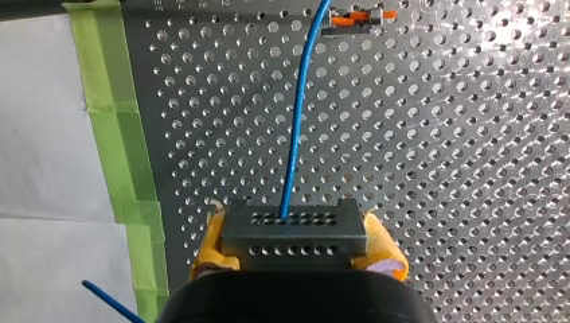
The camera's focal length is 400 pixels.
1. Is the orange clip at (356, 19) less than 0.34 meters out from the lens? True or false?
true
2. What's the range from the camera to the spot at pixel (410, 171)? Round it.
0.38 meters
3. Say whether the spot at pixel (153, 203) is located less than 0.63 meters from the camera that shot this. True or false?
true
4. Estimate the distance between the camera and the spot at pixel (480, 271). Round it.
0.41 meters
